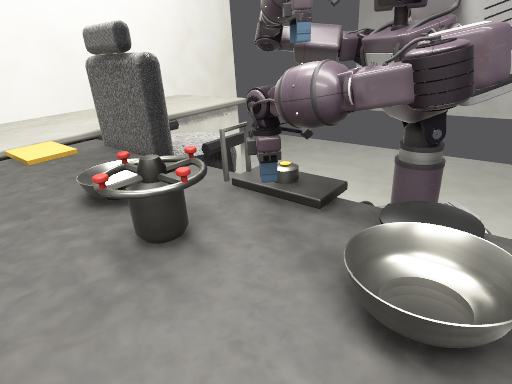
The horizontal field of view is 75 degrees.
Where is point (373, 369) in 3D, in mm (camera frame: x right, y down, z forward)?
(134, 203, 382)

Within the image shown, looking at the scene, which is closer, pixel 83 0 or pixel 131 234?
pixel 131 234

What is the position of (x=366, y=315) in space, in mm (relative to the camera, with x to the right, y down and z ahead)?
(151, 169, 458)

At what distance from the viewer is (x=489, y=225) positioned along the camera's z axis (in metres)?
2.31

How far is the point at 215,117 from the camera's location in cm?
226.0

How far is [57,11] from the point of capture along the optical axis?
246.8 centimetres

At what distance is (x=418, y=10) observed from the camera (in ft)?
3.49

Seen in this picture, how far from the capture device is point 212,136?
1593 millimetres

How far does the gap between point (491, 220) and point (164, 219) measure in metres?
2.53

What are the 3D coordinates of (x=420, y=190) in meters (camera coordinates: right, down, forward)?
(0.567, -0.005, 1.153)

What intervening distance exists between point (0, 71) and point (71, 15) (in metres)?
0.67

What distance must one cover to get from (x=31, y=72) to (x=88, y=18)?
625 millimetres

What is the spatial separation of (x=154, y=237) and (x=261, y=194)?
31.1 centimetres

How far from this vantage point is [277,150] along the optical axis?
750 mm

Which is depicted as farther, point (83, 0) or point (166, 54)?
point (166, 54)

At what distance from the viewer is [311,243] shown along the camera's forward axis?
0.63 metres

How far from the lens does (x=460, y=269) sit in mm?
498

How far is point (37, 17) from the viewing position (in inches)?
93.81

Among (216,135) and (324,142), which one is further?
(324,142)

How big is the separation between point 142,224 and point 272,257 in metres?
0.26

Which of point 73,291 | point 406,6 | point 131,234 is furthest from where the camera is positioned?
point 406,6

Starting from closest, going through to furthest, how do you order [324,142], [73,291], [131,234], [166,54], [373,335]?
[373,335] → [73,291] → [131,234] → [166,54] → [324,142]

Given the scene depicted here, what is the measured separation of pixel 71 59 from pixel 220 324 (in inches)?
111.44
